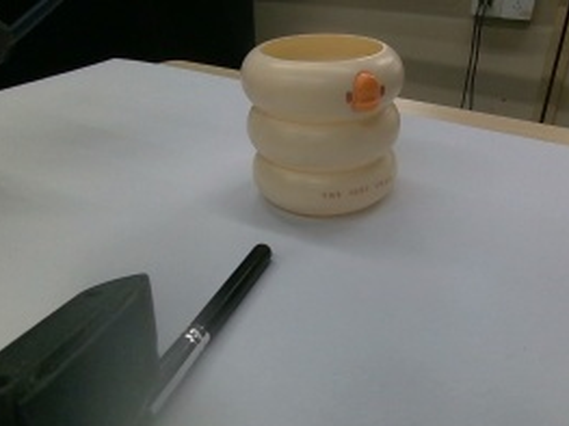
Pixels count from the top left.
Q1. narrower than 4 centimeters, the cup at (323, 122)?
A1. no

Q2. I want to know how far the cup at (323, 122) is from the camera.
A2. 0.275 meters

